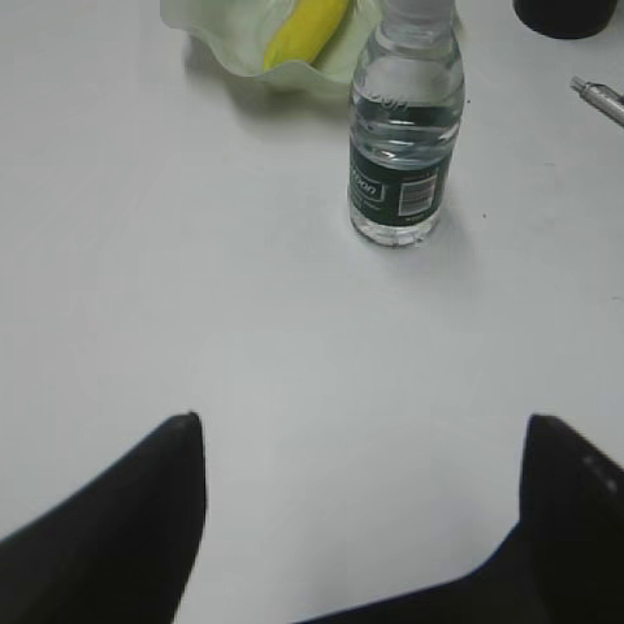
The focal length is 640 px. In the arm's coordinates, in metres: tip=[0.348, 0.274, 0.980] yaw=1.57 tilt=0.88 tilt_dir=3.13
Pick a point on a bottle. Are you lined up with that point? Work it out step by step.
Bottle: pixel (407, 129)
Going straight down, the gripper lands at: (343, 582)
Error right in the image ≈ 0.027 m
Error up in the image ≈ 0.191 m
Image right, in the arm's axes = (cos(yaw), sin(yaw)) = (cos(1.57), sin(1.57)) = (0.001, 1.000)
Image up, in the arm's axes = (-sin(yaw), cos(yaw)) = (-1.000, 0.001)
Move = error right · image right + error up · image up = 0.027 · (0.001, 1.000) + 0.191 · (-1.000, 0.001) = (-0.191, 0.027) m
Goal = tip + move = (0.348, 0.274) + (-0.191, 0.027) = (0.157, 0.301) m
Distance to move = √((-0.191)² + 0.027²) = 0.193 m
Lined up (within 0.02 m)? 0.193 ≥ 0.02, so no
